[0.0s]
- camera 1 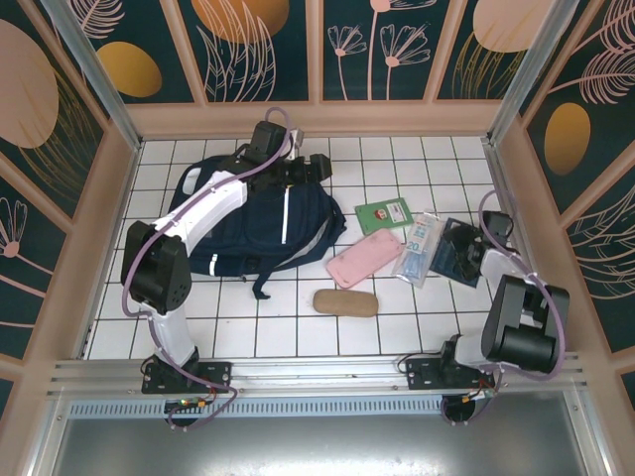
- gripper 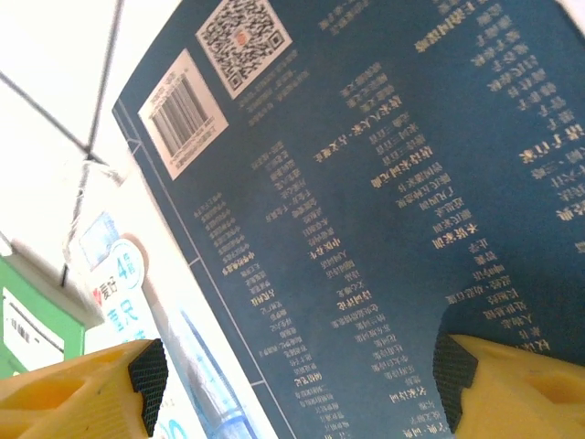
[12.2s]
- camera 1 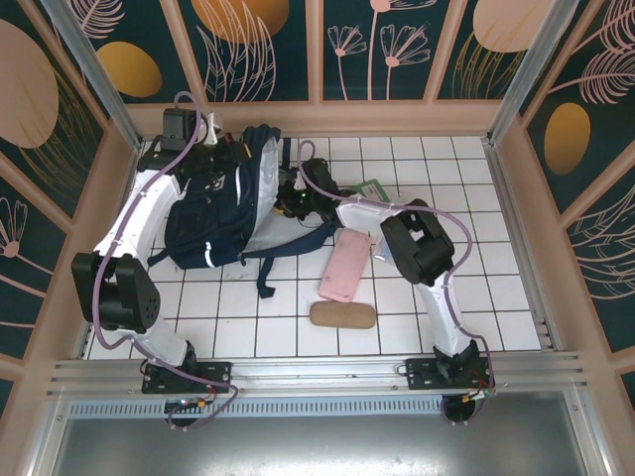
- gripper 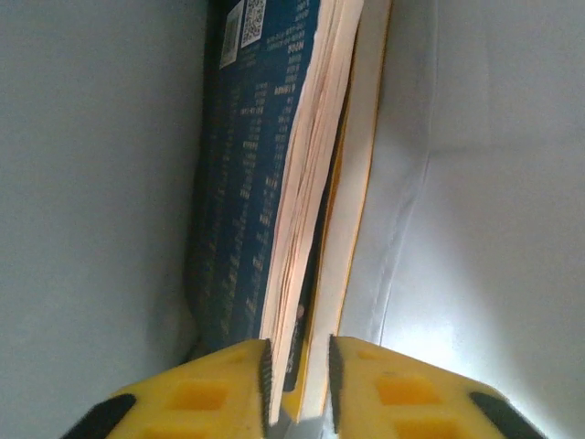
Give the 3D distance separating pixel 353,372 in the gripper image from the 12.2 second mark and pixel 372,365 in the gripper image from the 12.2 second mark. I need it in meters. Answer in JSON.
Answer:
{"result_m": 0.005}
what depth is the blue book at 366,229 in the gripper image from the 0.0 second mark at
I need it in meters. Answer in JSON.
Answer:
{"result_m": 0.103}
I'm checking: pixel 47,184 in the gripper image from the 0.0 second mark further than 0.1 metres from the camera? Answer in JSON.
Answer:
{"result": true}
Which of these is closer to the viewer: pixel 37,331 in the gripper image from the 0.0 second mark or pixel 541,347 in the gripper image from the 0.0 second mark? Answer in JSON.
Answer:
{"result": "pixel 541,347 in the gripper image from the 0.0 second mark"}
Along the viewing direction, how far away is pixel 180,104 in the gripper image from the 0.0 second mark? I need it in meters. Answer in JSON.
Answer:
{"result_m": 0.131}
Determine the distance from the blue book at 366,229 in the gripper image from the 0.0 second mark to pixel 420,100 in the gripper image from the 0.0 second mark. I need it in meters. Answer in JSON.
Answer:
{"result_m": 0.037}
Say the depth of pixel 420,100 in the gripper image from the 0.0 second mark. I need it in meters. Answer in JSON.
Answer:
{"result_m": 0.090}
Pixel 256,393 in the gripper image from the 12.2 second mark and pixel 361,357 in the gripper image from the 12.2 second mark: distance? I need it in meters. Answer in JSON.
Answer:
{"result_m": 0.025}
